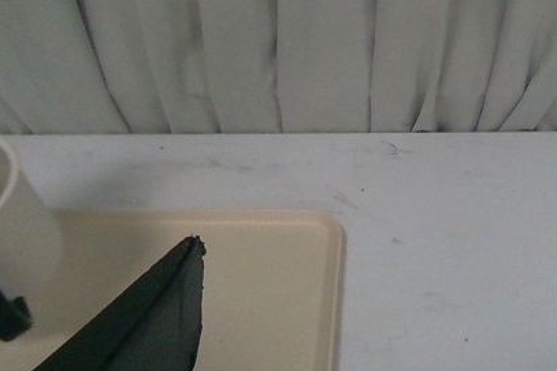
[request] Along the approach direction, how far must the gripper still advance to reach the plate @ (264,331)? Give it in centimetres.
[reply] 18.8 cm
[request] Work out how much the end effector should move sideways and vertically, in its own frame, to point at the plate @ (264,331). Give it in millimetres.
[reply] left 77 mm / down 264 mm
